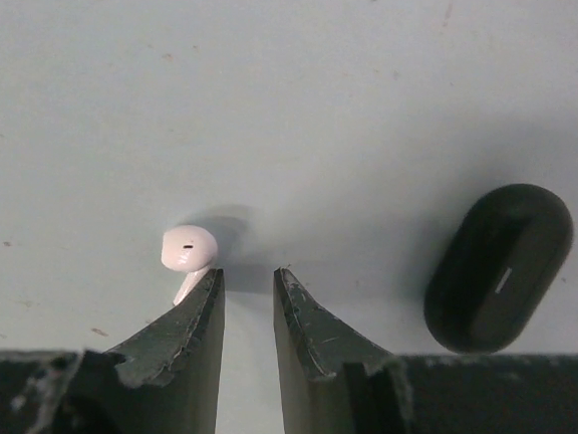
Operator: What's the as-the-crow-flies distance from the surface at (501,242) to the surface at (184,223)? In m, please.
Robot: 0.108 m.
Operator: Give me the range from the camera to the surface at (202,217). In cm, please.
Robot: 14.2 cm.
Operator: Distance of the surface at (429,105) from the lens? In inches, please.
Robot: 6.0 in.
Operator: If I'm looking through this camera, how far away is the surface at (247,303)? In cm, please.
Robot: 15.5 cm.
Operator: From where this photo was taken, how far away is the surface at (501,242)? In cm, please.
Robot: 15.3 cm.
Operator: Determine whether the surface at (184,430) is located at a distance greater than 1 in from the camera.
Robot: Yes.
